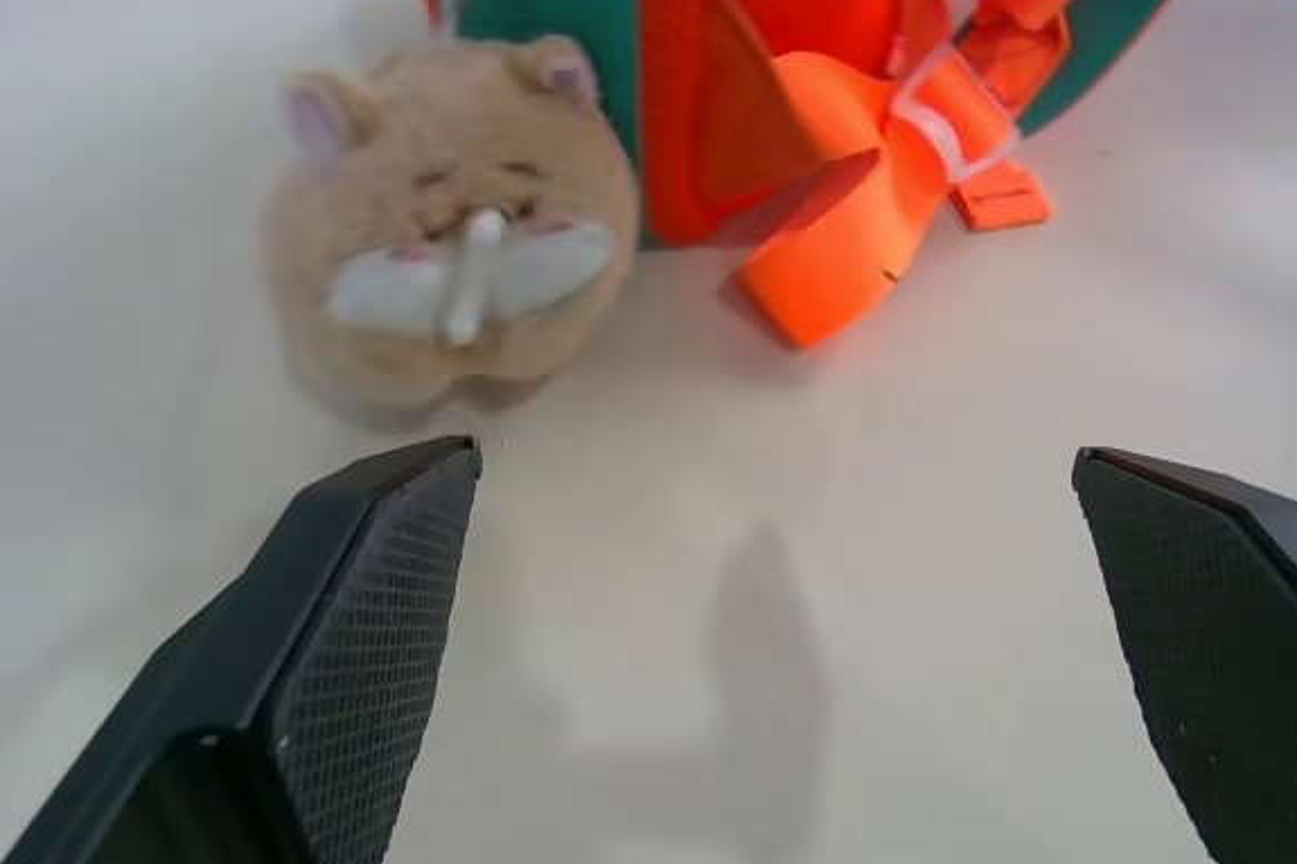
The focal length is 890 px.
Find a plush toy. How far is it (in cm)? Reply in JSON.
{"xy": [454, 240], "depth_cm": 16.6}
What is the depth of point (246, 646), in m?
0.06
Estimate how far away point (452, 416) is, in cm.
20.6
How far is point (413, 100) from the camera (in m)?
0.17
